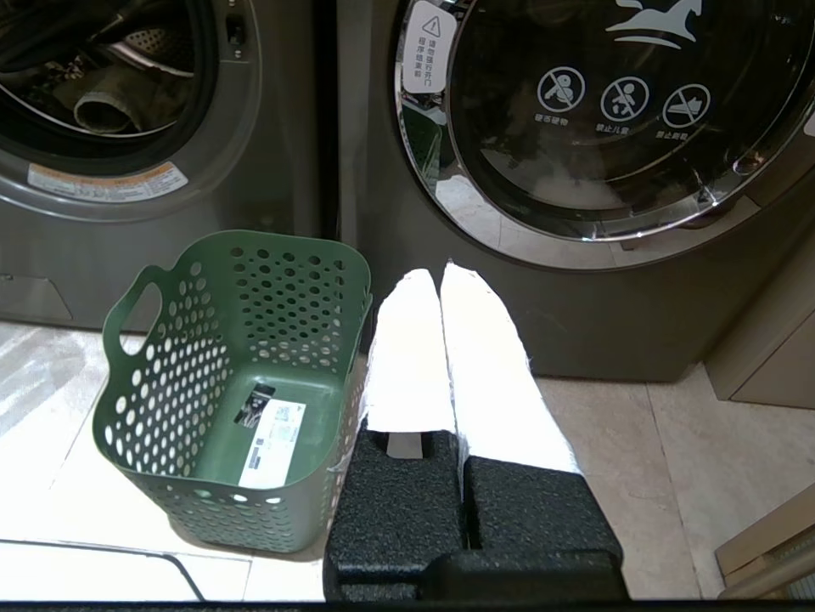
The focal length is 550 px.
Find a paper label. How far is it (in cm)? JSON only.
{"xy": [272, 441], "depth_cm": 91.6}
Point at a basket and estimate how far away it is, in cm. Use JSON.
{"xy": [237, 383], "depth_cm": 97.3}
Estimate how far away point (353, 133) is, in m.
0.72
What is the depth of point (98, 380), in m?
0.97
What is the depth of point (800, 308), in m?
0.85
